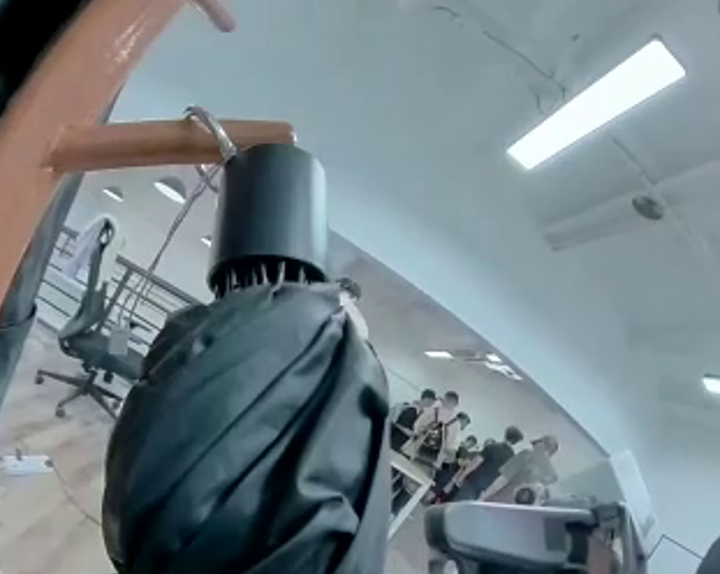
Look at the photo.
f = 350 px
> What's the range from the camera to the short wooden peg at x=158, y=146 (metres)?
Approximately 0.124 m
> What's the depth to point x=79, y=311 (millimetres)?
Approximately 1713 mm
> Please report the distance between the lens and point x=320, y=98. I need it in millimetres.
Approximately 3423 mm
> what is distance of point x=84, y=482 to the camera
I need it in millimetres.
Approximately 1099 mm
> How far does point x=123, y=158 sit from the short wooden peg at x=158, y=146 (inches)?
Approximately 0.6 in
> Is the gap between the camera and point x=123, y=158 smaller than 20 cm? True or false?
True
